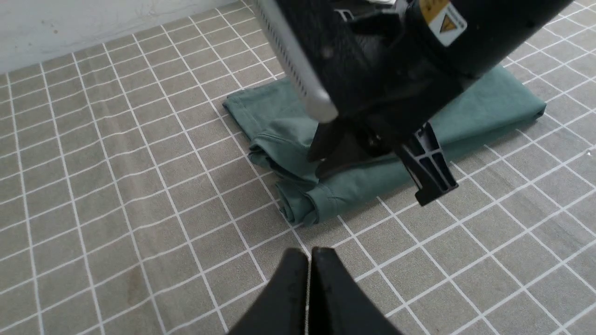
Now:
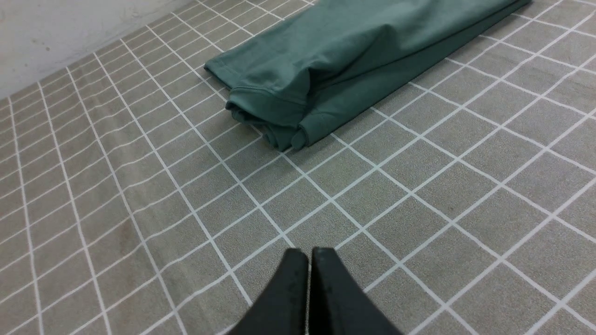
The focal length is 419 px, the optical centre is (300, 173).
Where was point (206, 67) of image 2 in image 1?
[224, 104]
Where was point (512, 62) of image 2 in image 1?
[509, 186]
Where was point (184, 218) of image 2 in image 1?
[192, 277]
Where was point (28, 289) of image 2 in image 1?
[32, 321]
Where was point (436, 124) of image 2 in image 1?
[435, 235]
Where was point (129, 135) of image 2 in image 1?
[140, 162]
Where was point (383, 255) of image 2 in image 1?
out of view
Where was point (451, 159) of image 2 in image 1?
[444, 277]
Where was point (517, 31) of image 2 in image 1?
[518, 151]
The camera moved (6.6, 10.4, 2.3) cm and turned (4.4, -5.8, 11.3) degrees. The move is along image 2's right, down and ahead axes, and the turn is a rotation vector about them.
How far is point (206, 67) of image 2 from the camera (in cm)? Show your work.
In image 1: (224, 104)
Lens distortion: small
Without the rotation = (224, 104) rotated by (-4.4, 5.8, -11.3) degrees = (259, 149)
Parallax in y = 149 − 67 = 82 px
Pixels from centre = 149 − 173 = -24 px
Depth = (focal length × move down − pixels from centre × move ahead) ÷ parallax = (419 × 10.4 − (-24) × 2.3) ÷ 82 = (4357.6 − (-55.2)) ÷ 82 = 4412.8 ÷ 82 = 53.8 cm
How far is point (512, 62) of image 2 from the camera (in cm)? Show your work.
In image 1: (509, 186)
Lens distortion: small
Without the rotation = (509, 186) rotated by (-4.4, 5.8, -11.3) degrees = (567, 172)
Parallax in y = 172 − 62 = 110 px
Pixels from centre = 172 − 173 = -1 px
Depth = (focal length × move down − pixels from centre × move ahead) ÷ parallax = (419 × 10.4 − (-1) × 2.3) ÷ 110 = (4357.6 − (-2.3)) ÷ 110 = 4359.9 ÷ 110 = 39.6 cm
